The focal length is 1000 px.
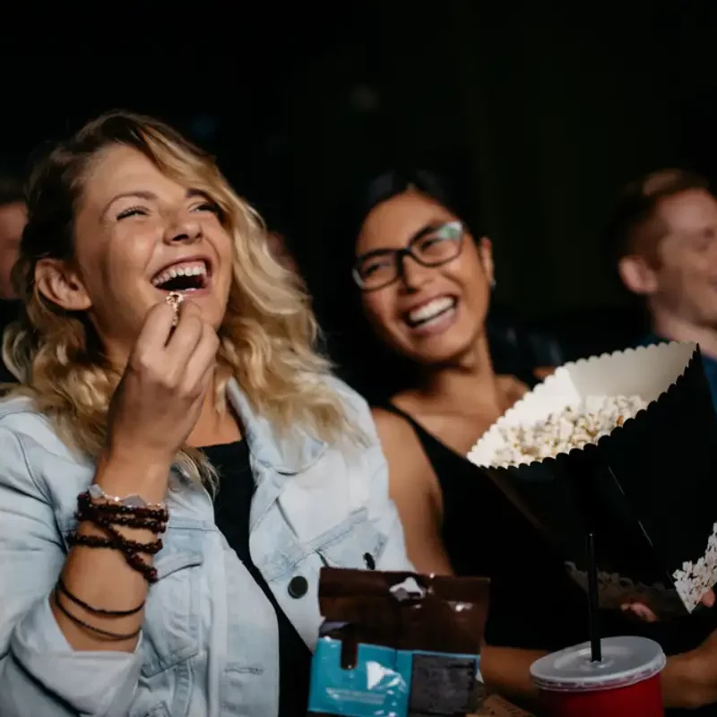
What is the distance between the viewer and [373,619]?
1102mm

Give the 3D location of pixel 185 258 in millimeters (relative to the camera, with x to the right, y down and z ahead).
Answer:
(-216, -125, 1251)

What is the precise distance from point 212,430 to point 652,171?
2.89 ft

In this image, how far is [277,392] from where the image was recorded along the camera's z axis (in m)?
1.37

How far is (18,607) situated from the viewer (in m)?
1.10

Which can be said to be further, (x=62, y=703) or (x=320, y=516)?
(x=320, y=516)

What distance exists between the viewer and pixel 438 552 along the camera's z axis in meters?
1.43

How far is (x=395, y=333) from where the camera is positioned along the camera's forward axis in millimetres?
1493

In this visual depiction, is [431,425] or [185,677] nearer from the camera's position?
[185,677]

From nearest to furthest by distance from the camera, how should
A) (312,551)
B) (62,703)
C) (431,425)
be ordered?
1. (62,703)
2. (312,551)
3. (431,425)

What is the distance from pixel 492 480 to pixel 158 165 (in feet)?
2.00

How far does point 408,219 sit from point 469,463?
371 mm

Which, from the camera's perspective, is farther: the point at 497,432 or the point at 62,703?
the point at 497,432

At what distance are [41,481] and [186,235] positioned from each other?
347 mm

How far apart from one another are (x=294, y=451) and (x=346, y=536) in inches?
5.1

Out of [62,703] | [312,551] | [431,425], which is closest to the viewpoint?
[62,703]

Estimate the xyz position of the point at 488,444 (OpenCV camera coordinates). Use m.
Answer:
(0.18, 0.12, 1.36)

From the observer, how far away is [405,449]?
1446mm

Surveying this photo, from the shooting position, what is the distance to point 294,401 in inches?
53.9

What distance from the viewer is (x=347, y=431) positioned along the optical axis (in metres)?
1.39

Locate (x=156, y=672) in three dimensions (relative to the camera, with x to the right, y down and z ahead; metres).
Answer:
(-0.23, 0.36, 1.15)

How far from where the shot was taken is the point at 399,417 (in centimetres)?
147

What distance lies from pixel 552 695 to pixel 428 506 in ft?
1.26
